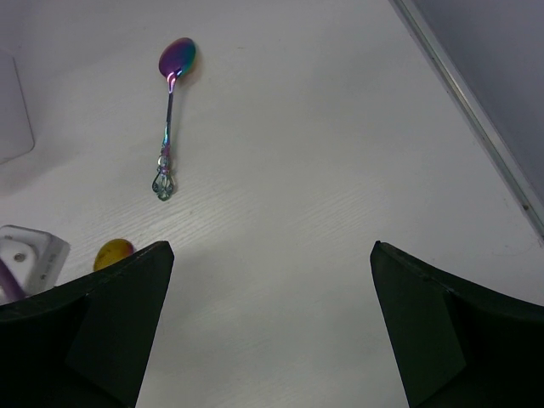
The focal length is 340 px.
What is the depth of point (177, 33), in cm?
40.8
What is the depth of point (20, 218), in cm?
39.6
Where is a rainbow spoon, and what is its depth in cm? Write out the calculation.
Location: (176, 59)
Edge pixels: (155, 192), (180, 38)
Size in the image = √((180 - 155)² + (192 - 38)²) = 156 px
Real size ≈ 18.6 cm
Depth = focal length · real size / size in the image = 340 · 18.6 / 156 = 40.5 cm
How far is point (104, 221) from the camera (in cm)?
38.3
